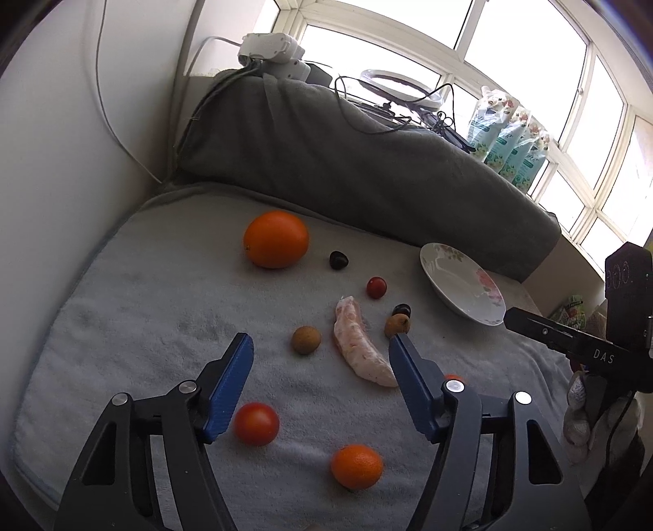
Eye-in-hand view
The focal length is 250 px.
Which side of the bigger tomato at pixel <255, 424> is the small red tomato at pixel <376, 288> on, right or left? right
If this photo were rotated 180 degrees, which side of the peeled pomelo segment would the bigger tomato at pixel <255, 424> be on: right or left? right
If the camera may only move in a straight line, which of the bigger tomato at pixel <255, 424> or the peeled pomelo segment is the longer trip to bump? the peeled pomelo segment
If someone wrongly assumed the peeled pomelo segment and the mandarin at pixel <356, 467> were equally far from the camera, would they overestimate or underestimate how big the mandarin at pixel <356, 467> is compared with the peeled pomelo segment? overestimate
